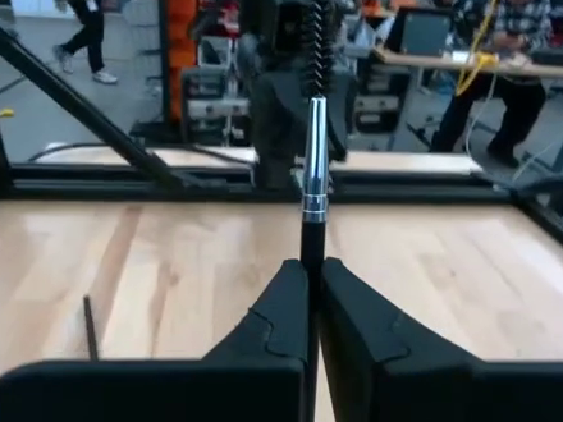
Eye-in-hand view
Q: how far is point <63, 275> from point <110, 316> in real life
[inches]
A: 3.2 in.
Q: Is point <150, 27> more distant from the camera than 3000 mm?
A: No.
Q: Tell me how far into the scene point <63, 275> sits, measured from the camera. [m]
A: 0.406 m.
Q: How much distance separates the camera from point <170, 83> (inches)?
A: 92.9 in.
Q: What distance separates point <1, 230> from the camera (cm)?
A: 45.6 cm.
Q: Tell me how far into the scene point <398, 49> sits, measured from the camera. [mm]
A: 2018 mm.
